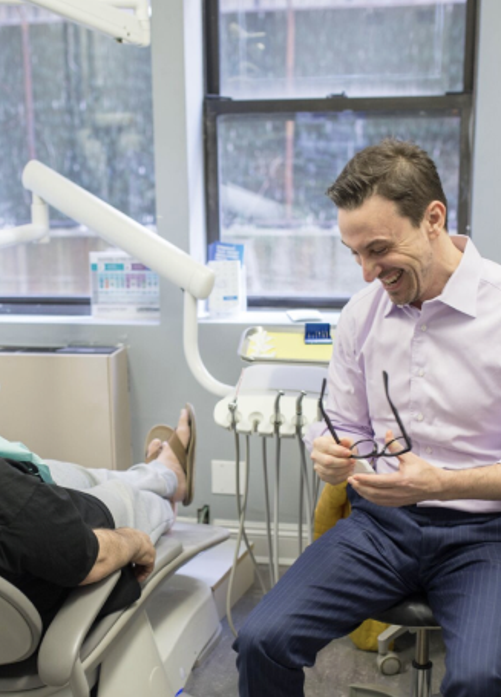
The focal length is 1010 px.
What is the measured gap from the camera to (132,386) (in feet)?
8.71

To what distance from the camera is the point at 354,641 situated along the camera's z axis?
7.68ft

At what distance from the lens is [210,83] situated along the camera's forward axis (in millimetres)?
2804

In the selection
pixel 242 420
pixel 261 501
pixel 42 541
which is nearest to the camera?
pixel 42 541

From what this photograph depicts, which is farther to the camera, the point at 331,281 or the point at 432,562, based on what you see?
the point at 331,281

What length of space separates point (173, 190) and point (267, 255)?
1.17ft

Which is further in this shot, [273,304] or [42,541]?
[273,304]

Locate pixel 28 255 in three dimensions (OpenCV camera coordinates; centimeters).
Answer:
(-64, -27, 292)

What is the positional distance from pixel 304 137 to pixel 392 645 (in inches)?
54.0

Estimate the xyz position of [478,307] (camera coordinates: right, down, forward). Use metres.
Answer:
(0.37, -0.07, 1.67)

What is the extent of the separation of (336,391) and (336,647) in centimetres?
82

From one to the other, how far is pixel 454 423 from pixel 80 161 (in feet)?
5.45

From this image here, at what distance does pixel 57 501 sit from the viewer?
150cm

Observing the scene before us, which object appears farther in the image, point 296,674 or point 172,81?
point 172,81

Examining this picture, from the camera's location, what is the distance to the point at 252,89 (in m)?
2.81

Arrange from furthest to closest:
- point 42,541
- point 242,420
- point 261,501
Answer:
point 261,501 > point 242,420 > point 42,541

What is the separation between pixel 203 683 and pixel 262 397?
652 mm

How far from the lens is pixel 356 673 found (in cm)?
222

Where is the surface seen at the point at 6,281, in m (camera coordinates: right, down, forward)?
(-0.72, -0.20, 2.96)

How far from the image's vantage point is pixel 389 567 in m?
1.66

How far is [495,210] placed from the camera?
235 centimetres

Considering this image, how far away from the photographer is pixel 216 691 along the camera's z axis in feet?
6.98

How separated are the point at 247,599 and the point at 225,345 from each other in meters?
0.65
